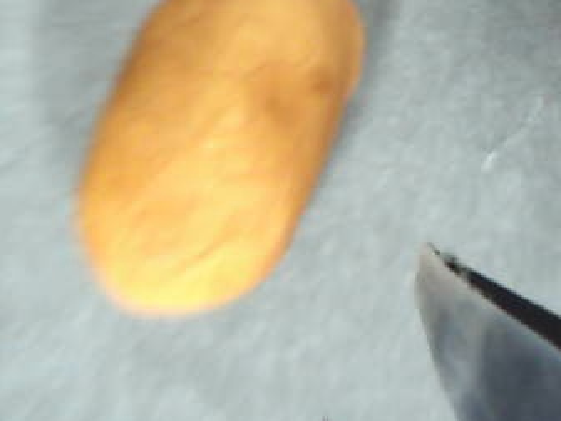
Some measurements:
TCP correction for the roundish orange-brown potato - 0.011 m to the right, 0.013 m up
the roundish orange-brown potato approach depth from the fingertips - 0.036 m
